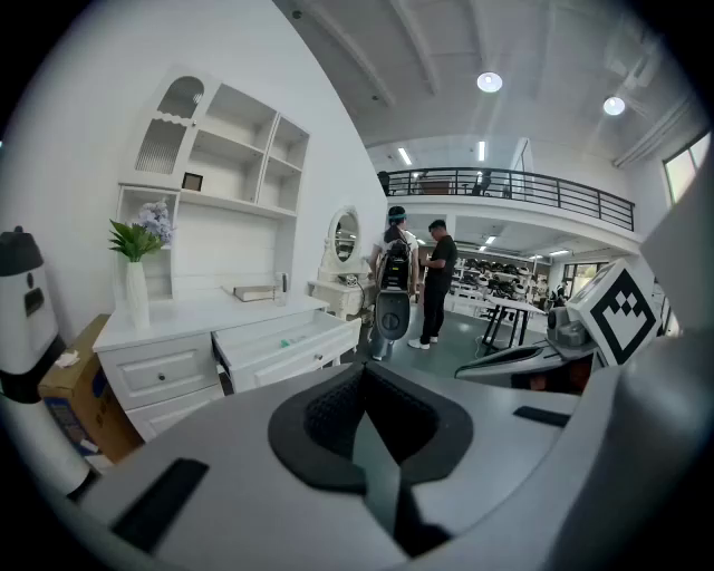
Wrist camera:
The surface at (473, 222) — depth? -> I'd estimate 12.6 feet.
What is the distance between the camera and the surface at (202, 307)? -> Approximately 1.9 feet.
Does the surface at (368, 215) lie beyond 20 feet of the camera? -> nope
